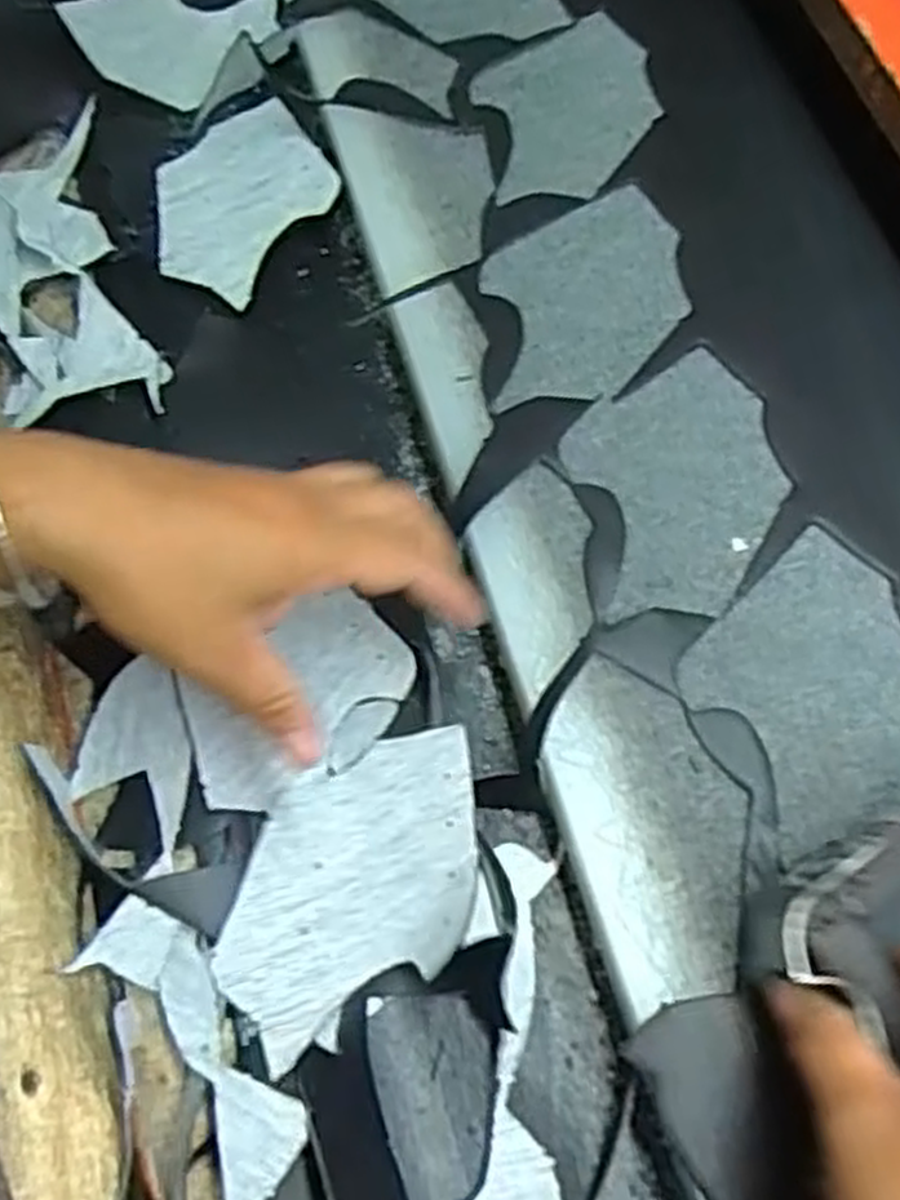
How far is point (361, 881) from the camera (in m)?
0.41
